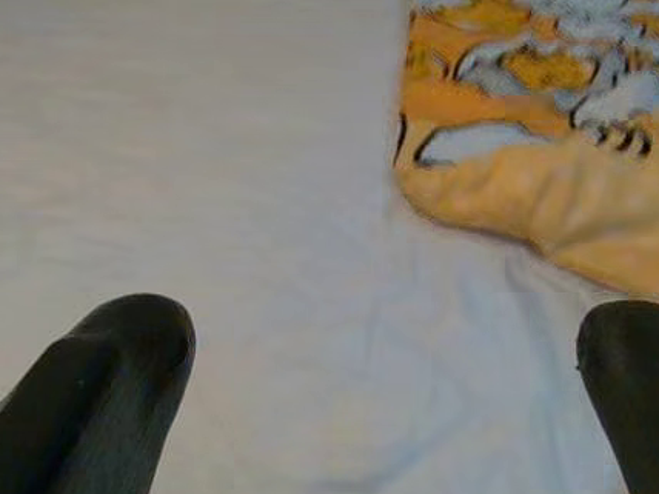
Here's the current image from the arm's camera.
Please report the distance between the lens and point 287,416. Reply in plain English.
The distance between the lens and point 287,416 is 30.5 cm.
Point 125,383 further away than point 407,273? True or false?
False
Estimate the real-world distance between point 56,123 and point 339,368. Reply in plain English.
As the crow flies, point 56,123 to point 339,368 is 39.4 cm.
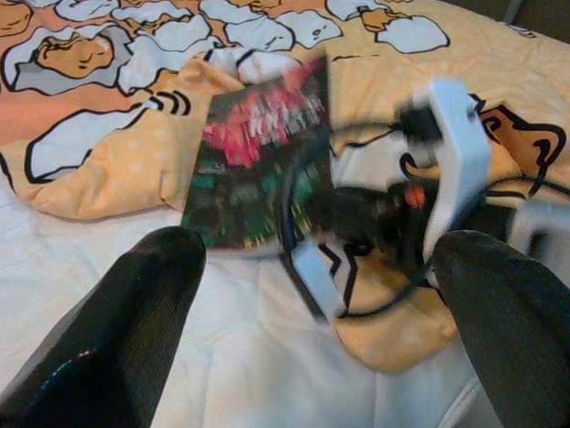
Please report the distance between the lens and point 530,133. Reply in plain English.
The distance between the lens and point 530,133 is 30.9 cm.
Point 356,25 further away than point 305,128? True or false?
True
Estimate the real-world distance between point 245,17 and point 472,205. Reply in plain English.
As the crow flies, point 245,17 to point 472,205 is 57.2 cm.
